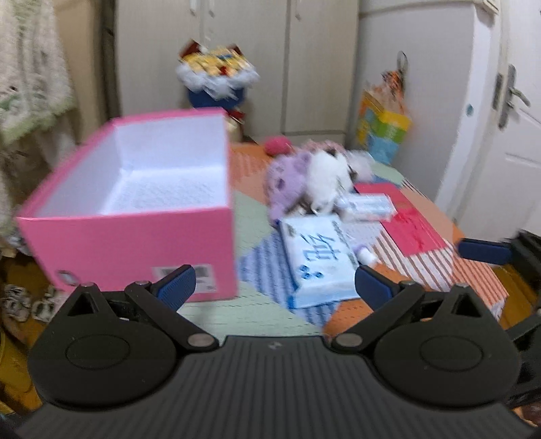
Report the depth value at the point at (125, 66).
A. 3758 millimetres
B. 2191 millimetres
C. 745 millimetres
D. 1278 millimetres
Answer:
C
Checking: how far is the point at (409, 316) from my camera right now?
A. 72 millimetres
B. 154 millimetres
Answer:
A
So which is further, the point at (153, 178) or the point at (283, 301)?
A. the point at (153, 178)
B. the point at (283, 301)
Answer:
A
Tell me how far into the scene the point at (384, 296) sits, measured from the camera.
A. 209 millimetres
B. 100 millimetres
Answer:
B
